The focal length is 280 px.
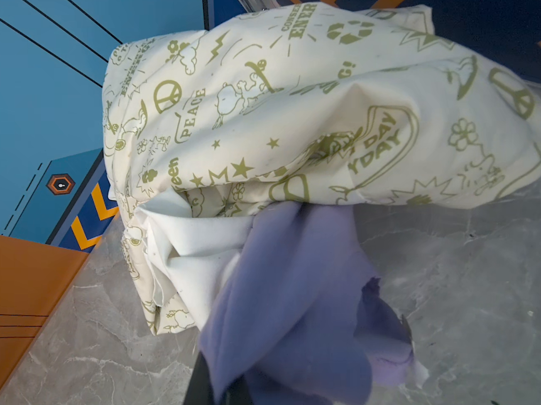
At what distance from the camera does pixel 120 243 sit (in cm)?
49.0

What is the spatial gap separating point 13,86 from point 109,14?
0.172m

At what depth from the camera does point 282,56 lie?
0.524 ft

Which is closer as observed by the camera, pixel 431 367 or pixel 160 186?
pixel 160 186

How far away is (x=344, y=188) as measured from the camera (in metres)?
0.128

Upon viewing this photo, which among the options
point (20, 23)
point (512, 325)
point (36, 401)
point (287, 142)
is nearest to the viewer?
point (287, 142)

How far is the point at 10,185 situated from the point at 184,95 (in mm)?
431

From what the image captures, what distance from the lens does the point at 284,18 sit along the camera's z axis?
0.570ft

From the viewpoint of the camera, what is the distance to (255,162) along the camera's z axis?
0.129 m

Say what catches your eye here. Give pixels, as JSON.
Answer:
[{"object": "cloth", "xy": [294, 306]}]

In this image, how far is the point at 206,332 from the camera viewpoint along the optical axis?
3.45 inches

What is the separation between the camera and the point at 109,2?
371 millimetres

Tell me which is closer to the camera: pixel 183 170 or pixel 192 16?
pixel 183 170

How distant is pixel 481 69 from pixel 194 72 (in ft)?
0.534

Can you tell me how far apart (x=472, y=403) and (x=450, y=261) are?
92mm

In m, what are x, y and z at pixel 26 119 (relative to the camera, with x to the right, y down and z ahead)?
(-0.380, -0.123, 0.372)

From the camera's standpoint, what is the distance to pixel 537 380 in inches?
8.44

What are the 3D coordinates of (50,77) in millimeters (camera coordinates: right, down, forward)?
(-332, -178, 368)
